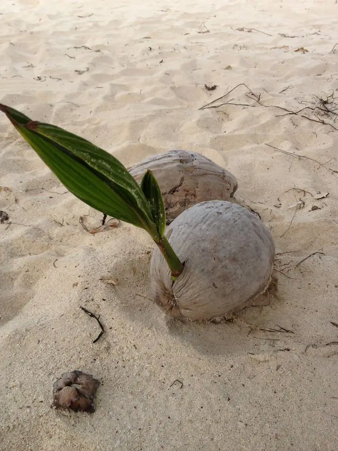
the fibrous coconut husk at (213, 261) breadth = 21.3 cm
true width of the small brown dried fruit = 6.4 cm
